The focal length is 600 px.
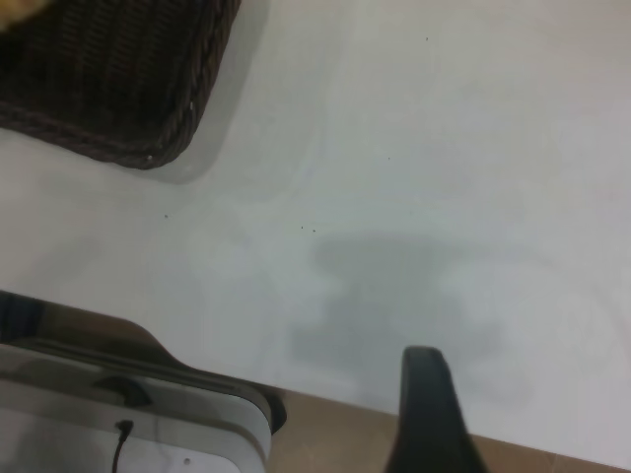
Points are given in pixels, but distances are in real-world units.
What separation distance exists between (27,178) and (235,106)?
0.565 feet

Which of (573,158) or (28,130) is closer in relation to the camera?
(28,130)

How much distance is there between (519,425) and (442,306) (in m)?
0.11

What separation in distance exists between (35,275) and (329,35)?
0.984 ft

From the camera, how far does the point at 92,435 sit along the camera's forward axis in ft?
2.55

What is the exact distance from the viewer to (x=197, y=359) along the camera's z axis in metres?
0.48

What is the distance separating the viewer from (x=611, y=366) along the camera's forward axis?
0.49 meters

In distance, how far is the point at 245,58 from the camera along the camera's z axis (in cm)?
48.0

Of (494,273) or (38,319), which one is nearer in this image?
(494,273)

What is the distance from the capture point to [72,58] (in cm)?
47.2

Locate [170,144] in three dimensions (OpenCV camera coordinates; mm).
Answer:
(-88, -61, 380)

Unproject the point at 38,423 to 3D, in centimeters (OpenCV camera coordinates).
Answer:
(-34.9, 23.4, 77.9)

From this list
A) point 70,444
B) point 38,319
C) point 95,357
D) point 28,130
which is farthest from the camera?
point 38,319

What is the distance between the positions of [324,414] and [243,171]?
935 millimetres

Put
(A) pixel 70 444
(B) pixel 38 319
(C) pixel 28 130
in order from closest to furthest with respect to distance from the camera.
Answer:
(C) pixel 28 130 < (A) pixel 70 444 < (B) pixel 38 319

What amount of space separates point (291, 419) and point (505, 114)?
97.1 cm

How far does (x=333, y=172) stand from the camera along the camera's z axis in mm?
481

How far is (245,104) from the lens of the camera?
18.90 inches

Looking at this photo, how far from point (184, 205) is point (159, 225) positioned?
0.084 feet

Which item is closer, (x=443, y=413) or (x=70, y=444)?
(x=443, y=413)

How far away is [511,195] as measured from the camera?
1.592ft

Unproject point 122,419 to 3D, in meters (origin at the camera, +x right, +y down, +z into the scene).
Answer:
(-0.246, 0.234, 0.793)

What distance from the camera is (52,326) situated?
1.30 metres
